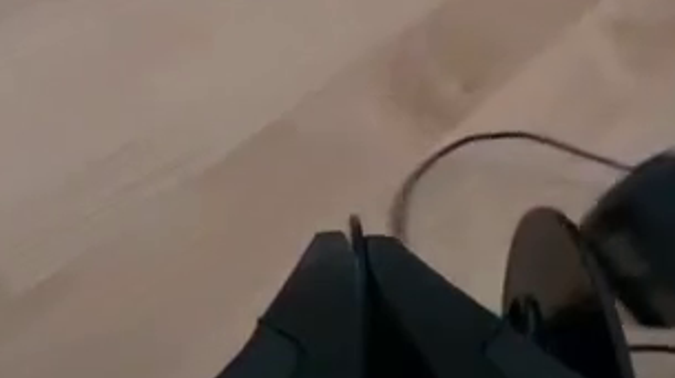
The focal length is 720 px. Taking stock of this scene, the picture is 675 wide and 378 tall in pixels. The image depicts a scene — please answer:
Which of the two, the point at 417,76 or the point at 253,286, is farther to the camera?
the point at 417,76

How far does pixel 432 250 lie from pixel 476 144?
0.178 feet

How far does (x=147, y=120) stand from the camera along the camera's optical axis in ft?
0.767

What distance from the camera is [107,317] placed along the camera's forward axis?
0.197 m

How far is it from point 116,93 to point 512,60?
0.168 meters

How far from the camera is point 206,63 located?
254 mm

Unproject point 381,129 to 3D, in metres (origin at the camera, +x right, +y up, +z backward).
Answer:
(0.016, 0.022, -0.265)

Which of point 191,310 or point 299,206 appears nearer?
point 191,310

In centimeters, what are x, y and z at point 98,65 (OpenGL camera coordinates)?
(-8.2, 4.2, -23.9)

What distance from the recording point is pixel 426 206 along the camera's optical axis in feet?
0.830

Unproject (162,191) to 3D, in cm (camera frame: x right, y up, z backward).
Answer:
(-5.5, -0.1, -22.3)

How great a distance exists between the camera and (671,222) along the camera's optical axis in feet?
0.533

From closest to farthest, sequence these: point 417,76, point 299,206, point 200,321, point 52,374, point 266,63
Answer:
1. point 52,374
2. point 200,321
3. point 299,206
4. point 266,63
5. point 417,76

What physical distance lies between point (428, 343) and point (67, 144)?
0.578 ft

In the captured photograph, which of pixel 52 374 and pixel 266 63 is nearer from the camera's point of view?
pixel 52 374

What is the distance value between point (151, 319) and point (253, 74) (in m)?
0.100

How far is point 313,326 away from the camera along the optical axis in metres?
0.076

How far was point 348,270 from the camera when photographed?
0.302 feet

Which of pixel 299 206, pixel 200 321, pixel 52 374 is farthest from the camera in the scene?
pixel 299 206

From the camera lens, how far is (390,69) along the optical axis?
282mm

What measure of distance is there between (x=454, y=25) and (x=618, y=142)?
0.084 meters

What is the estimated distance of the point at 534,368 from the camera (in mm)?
68
